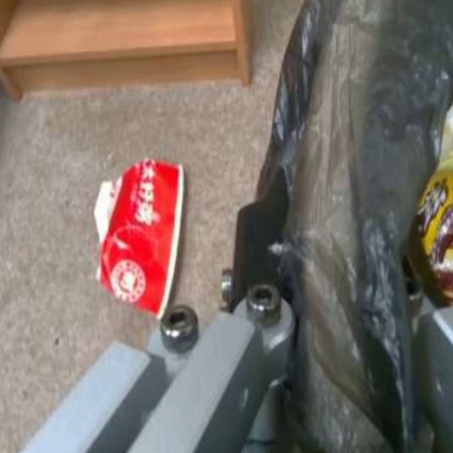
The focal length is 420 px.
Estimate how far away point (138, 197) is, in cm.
55.0
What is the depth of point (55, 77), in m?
0.69
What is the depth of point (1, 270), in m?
0.57
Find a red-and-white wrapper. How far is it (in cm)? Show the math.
Pixel: (140, 232)
Opposite edges: (98, 233), (179, 241)
Size in the image = sqrt((179 - 98)^2 + (241 - 233)^2) = 81 px
True size: about 9.9 cm
Distance from the camera = focal length * true size / size in the image = 420 * 9.9 / 81 = 51.3 cm
